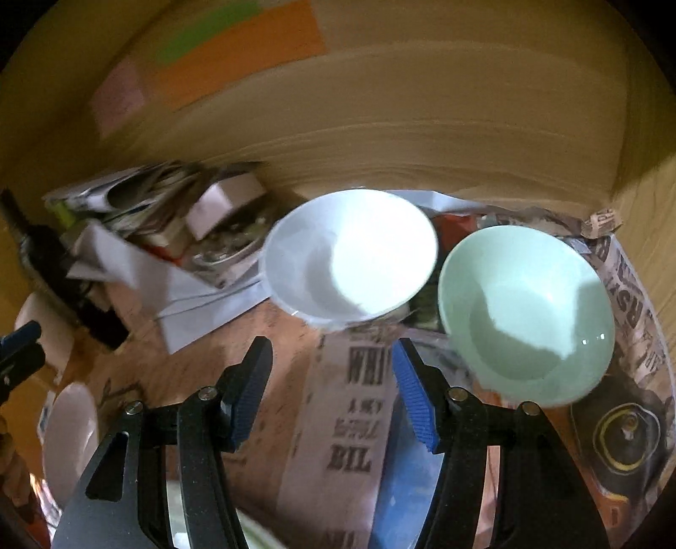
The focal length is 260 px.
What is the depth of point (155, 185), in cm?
25.3
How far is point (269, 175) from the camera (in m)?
0.28
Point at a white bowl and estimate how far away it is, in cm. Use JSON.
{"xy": [350, 254], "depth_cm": 25.7}
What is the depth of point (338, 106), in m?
0.20
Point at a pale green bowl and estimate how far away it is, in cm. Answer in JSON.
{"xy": [524, 312], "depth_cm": 17.1}
